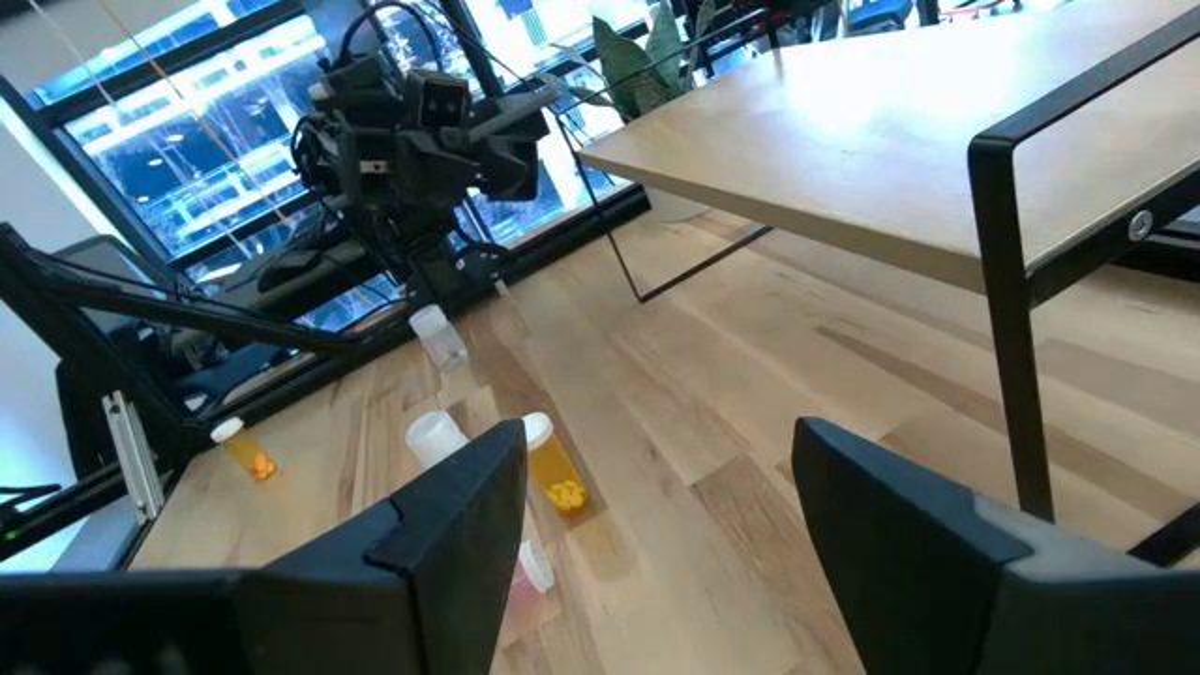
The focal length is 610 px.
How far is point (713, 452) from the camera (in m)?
0.35
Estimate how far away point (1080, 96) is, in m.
0.13
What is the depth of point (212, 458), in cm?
67.7
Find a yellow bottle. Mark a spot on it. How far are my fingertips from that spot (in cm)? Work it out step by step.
Where the fingertips would meet: pixel (670, 442), depth ~ 10.9 cm
Yellow bottle: pixel (552, 469), depth ~ 34.2 cm
Forward = object depth - fingertip depth = 34.2 - 10.9 = 23.3 cm
Right of the fingertips ~ -4.4 cm
Down from the fingertips ~ 5.5 cm
Straight-line distance = sqrt(forward**2 + right**2 + down**2) = sqrt(23.3**2 + (-4.4)**2 + 5.5**2) = 24.3 cm
